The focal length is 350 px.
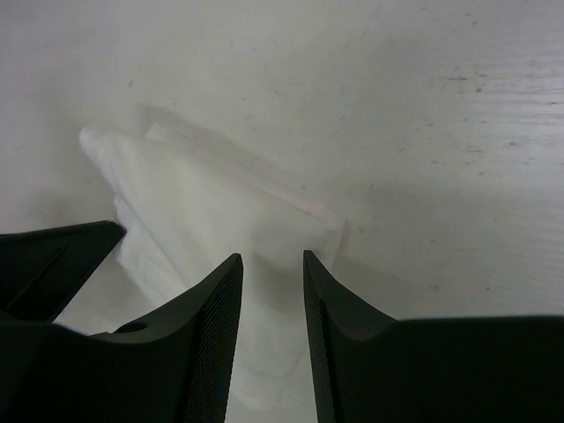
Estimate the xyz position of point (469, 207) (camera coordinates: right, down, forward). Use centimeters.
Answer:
(7.5, -0.3, 13.8)

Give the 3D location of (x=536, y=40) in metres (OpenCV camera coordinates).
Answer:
(0.090, -0.062, 0.122)

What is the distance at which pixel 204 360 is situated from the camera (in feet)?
0.23

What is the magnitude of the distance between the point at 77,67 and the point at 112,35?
0.06m

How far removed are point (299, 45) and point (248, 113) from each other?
0.04m

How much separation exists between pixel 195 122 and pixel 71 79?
165mm

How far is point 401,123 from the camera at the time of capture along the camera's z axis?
0.493 ft

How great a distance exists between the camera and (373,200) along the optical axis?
0.525 ft

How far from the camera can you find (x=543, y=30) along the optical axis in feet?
0.40

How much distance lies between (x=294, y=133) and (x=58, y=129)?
0.26 m

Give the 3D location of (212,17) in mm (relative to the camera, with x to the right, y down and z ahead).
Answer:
(-42, -118, 205)

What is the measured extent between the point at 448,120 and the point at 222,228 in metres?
0.12

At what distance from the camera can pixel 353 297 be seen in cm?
9.5

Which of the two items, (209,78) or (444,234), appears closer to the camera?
(444,234)

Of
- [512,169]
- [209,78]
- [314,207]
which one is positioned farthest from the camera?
[209,78]

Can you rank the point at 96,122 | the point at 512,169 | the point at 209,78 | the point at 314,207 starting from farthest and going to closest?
the point at 96,122 > the point at 209,78 > the point at 314,207 > the point at 512,169

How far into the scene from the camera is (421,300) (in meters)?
0.15

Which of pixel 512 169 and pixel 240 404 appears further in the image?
pixel 240 404

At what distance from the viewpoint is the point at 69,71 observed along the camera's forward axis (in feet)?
0.99

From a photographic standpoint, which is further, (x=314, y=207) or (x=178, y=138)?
(x=178, y=138)

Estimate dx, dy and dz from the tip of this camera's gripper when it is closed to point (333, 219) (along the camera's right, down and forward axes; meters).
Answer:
(0.030, -0.017, 0.023)

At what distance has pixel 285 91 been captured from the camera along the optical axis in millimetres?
181

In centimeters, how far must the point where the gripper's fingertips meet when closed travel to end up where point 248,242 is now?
3.6

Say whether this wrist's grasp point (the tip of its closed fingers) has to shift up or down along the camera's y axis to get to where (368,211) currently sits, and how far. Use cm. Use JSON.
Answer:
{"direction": "up", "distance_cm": 2.1}

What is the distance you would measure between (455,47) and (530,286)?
97 millimetres

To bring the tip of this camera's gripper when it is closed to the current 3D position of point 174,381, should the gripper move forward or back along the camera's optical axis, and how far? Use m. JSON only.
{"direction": "back", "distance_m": 0.095}

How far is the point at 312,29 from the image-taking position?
0.557 feet
